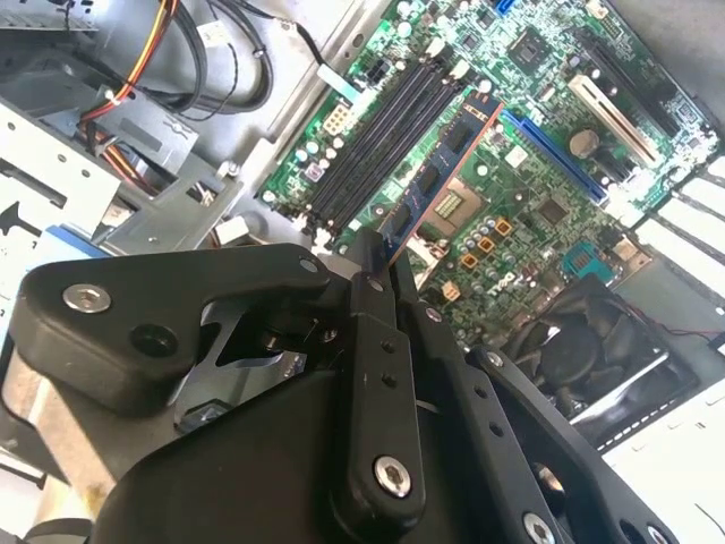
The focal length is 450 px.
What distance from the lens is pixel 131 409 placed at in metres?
0.066

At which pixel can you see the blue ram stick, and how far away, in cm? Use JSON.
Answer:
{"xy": [437, 180], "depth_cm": 14.5}

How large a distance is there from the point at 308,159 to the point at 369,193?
0.167 ft

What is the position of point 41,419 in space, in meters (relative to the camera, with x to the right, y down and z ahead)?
(-0.049, 0.023, 0.067)

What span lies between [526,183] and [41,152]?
0.297 meters

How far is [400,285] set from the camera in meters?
0.132

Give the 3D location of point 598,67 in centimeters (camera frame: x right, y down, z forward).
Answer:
(15.6, -13.4, 29.2)

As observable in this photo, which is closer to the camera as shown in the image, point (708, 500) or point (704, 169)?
point (704, 169)

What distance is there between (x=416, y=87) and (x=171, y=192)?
171 millimetres

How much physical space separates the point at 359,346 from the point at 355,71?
0.258 metres

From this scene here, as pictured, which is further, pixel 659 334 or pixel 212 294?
pixel 659 334

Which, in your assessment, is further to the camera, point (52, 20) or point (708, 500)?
point (708, 500)

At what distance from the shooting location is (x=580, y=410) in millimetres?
259

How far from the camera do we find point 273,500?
2.35 inches

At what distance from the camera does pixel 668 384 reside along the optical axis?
24.4 cm

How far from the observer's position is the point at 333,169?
325 millimetres

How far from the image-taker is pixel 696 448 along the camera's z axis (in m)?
0.488

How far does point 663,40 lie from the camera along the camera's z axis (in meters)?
0.272
